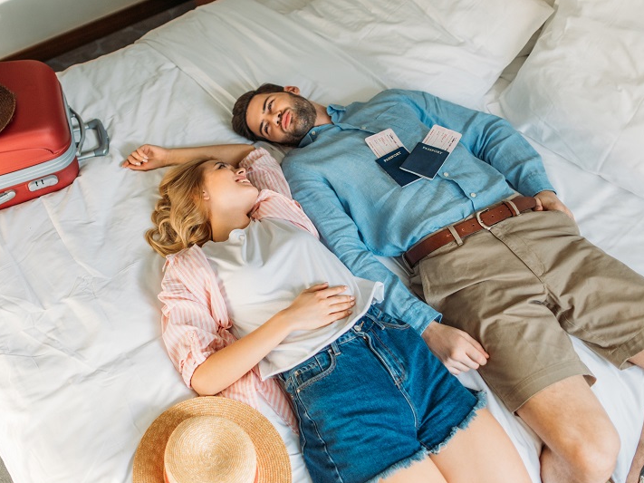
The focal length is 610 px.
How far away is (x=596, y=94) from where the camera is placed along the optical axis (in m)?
1.84

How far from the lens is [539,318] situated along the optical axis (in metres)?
1.49

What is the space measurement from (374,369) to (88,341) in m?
0.68

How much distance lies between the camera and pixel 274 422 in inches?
53.3

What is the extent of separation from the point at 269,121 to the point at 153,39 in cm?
80

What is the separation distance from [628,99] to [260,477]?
1.45m

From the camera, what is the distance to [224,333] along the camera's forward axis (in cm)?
143

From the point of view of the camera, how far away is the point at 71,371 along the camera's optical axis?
138 centimetres

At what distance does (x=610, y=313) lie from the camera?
59.5 inches

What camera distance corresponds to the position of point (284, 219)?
1.57 meters

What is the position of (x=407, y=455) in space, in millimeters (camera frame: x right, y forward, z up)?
(170, 1254, -431)

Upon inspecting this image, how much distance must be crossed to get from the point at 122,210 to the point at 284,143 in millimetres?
537

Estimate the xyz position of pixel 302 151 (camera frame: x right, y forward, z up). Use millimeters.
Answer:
(-60, 1788, 265)

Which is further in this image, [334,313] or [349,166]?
[349,166]

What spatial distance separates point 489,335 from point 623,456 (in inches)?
16.1

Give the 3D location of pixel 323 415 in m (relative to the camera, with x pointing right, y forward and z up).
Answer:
(0.00, 1.29, -0.36)

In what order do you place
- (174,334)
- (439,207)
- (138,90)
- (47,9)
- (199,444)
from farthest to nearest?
(47,9) > (138,90) > (439,207) > (174,334) > (199,444)

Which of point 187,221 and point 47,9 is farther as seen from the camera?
point 47,9

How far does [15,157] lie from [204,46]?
0.88 metres

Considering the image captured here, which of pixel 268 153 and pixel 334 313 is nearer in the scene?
pixel 334 313

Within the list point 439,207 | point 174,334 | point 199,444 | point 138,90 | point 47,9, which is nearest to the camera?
point 199,444

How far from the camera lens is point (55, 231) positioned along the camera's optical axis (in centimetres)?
166

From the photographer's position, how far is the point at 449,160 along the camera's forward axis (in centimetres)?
175
